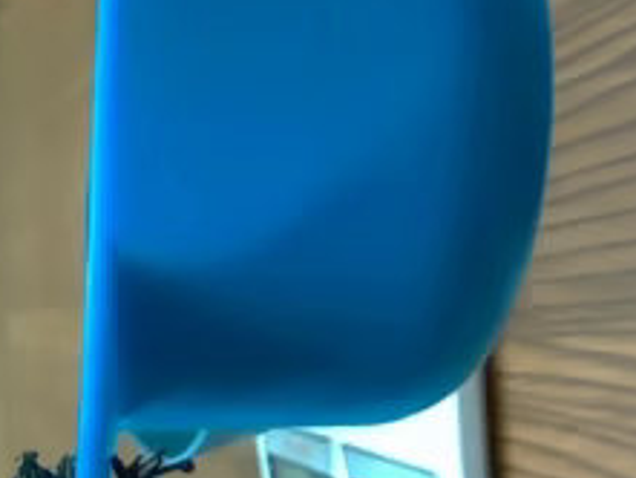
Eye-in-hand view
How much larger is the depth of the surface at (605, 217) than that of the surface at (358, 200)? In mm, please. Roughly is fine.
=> It's 210 millimetres deeper.
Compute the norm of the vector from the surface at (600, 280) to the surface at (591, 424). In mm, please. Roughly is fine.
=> About 44 millimetres, straight-line.
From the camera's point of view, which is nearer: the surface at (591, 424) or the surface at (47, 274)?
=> It looks like the surface at (591, 424) is nearer.
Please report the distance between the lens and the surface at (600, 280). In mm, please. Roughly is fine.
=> I'd say 308 millimetres.
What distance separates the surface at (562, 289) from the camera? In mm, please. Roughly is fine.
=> Close to 320 millimetres.
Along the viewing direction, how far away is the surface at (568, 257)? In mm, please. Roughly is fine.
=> Estimated at 318 millimetres.
